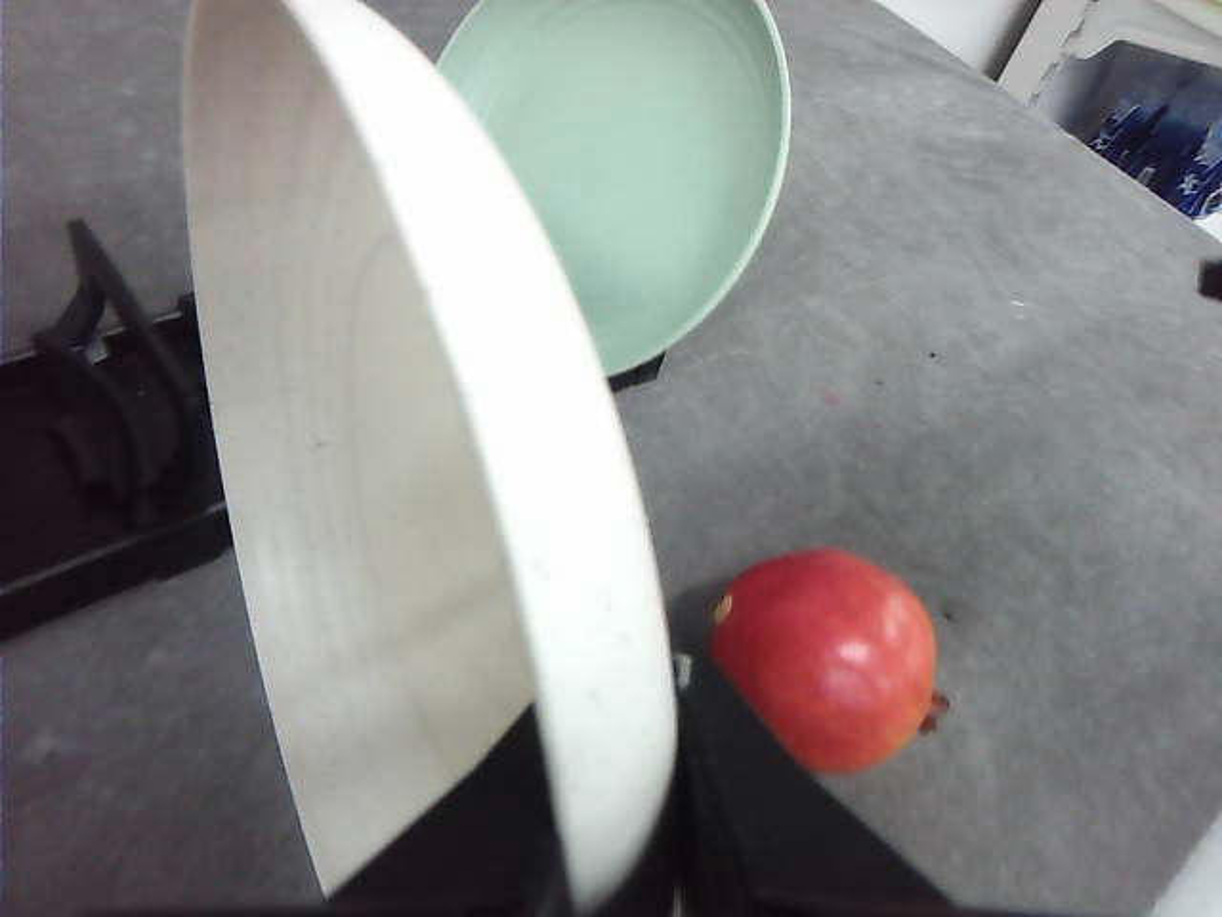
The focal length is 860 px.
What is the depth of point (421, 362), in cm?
18.1
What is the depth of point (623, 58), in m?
0.40
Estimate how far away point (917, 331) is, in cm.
53.5
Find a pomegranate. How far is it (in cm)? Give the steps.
Pixel: (825, 640)
Opposite edges: (764, 564), (905, 741)
Size in the image = √((905 − 764)² + (741 − 564)²) = 226 px
True size ≈ 7.5 cm
Depth = focal length × true size ÷ size in the image = 860 × 7.5 ÷ 226 = 28.5 cm
